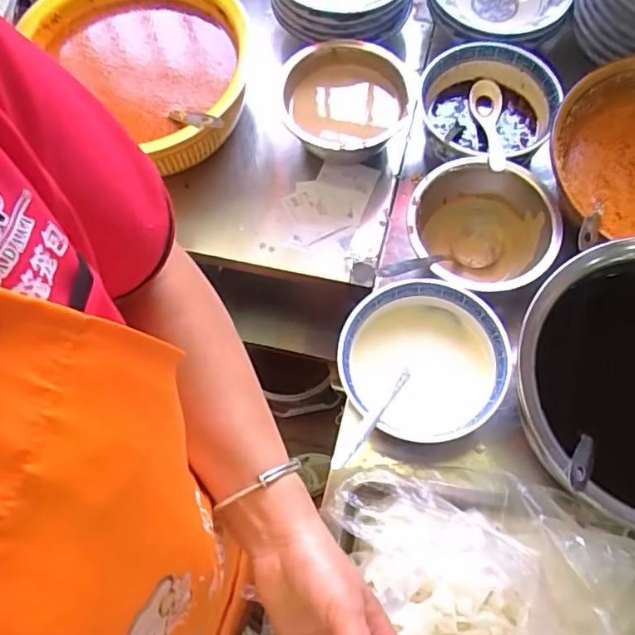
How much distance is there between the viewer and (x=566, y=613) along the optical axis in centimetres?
48.0

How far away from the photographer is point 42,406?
0.198 meters

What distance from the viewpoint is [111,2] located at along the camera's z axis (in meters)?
0.807

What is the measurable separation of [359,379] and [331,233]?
0.199m

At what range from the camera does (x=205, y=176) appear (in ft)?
2.675

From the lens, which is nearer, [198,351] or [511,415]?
[198,351]

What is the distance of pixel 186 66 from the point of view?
1.308 meters

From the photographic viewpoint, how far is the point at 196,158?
73.6cm

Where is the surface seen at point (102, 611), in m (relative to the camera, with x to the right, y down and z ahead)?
(-0.085, 0.117, 0.220)

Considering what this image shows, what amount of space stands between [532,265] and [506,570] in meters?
0.342

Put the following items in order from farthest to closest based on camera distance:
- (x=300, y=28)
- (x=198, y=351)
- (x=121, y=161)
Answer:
(x=300, y=28) → (x=198, y=351) → (x=121, y=161)

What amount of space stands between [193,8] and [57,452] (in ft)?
2.513

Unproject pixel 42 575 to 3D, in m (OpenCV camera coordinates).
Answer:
(-0.097, 0.091, 0.198)

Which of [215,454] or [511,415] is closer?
[215,454]

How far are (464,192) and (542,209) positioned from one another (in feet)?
0.326

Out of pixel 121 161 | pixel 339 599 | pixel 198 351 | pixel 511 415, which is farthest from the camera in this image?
pixel 511 415

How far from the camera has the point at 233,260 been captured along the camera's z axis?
0.752 m

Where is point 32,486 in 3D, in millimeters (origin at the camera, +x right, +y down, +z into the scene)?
(-98, 58, 195)

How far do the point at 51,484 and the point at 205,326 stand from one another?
0.205m

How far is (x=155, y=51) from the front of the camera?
1298 millimetres

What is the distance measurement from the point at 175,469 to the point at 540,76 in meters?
0.734

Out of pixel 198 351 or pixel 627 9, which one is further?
pixel 627 9

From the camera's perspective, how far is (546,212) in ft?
2.178
